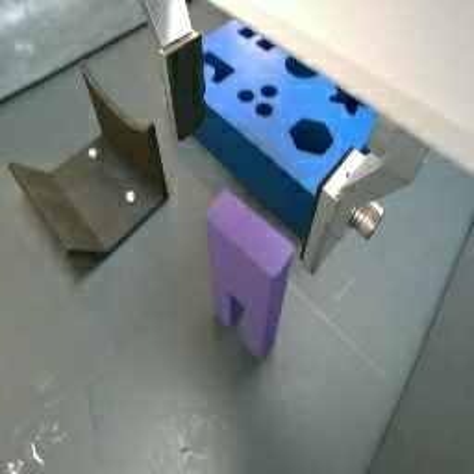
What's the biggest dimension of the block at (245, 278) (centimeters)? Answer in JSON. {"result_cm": 10.2}
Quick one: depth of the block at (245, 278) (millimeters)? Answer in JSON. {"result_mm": 177}
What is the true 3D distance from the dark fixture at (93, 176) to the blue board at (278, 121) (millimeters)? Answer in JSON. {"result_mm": 207}
